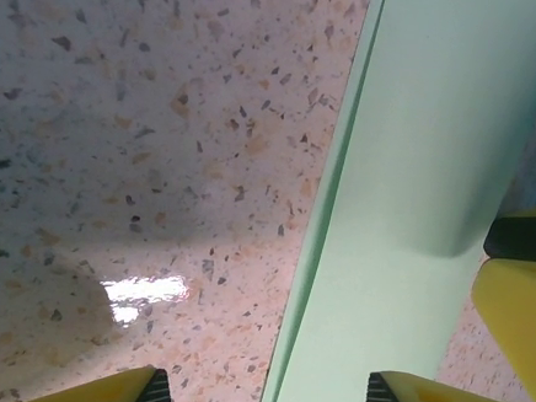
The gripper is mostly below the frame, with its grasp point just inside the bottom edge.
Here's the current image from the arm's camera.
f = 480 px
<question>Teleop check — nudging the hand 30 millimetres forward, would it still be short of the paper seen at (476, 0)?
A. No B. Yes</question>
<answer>B</answer>
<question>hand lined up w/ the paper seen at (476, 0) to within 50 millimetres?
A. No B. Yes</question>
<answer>A</answer>
